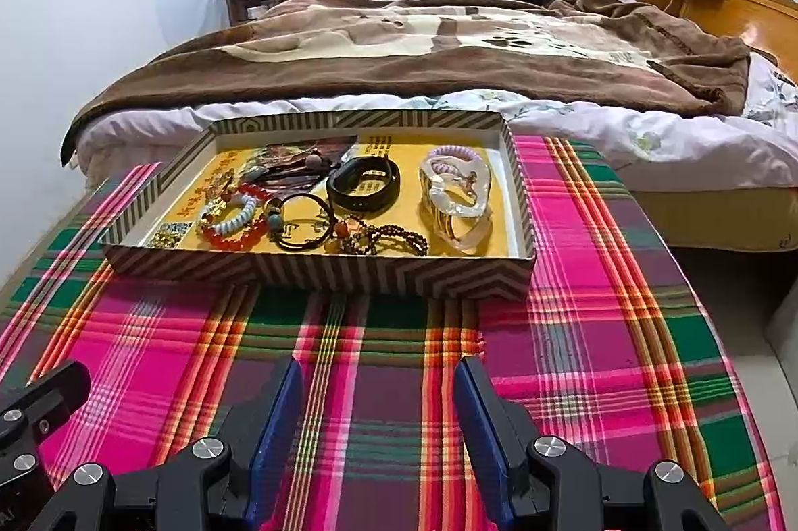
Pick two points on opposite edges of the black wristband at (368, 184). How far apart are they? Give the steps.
True span ≈ 6.0 cm
Endpoints: (326, 184), (400, 184)
Apparent span = 400 − 326 = 74 px
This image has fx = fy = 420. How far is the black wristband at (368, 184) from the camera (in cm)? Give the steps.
Depth = focal length × true span / apparent span = 420 × 6.0 / 74 = 34.1 cm
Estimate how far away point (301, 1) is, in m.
1.625
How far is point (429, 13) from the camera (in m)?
1.406
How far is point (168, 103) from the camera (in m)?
0.714
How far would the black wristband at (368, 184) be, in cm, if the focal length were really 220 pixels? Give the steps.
Depth = focal length × true span / apparent span = 220 × 6.0 / 74 = 17.8 cm
